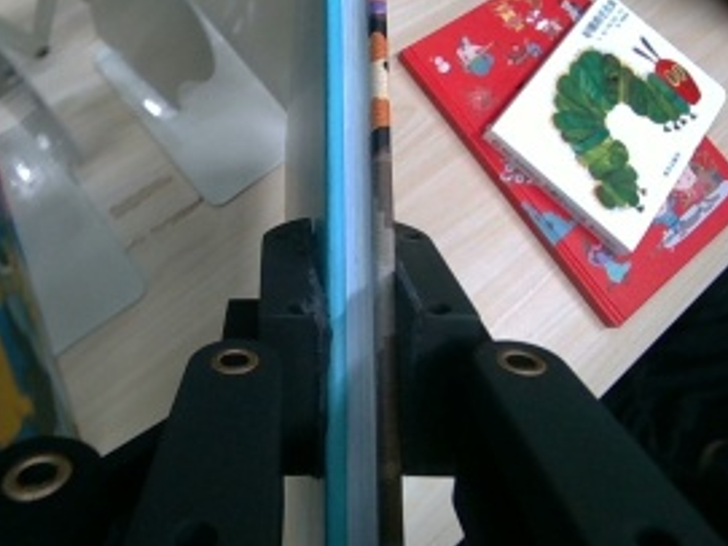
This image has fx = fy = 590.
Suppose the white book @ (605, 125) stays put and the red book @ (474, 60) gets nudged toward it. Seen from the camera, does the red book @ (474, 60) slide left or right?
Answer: Right.
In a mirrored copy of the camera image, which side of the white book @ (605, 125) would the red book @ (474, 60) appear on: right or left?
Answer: Right.
